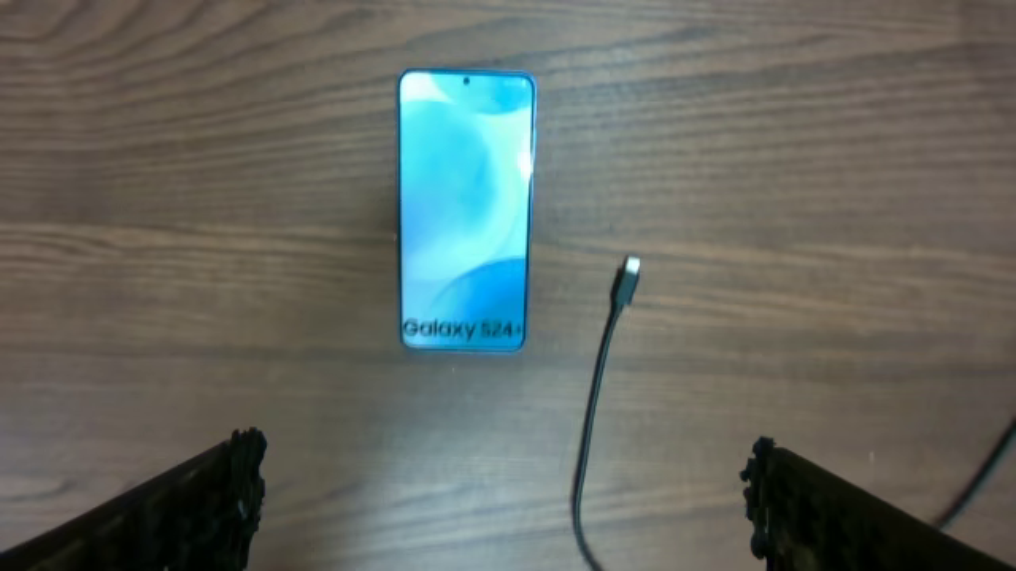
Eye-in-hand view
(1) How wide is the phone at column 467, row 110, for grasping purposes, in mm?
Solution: 74 mm
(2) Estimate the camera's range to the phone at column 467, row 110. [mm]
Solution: 278 mm
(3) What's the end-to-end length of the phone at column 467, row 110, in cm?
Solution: 15.6 cm
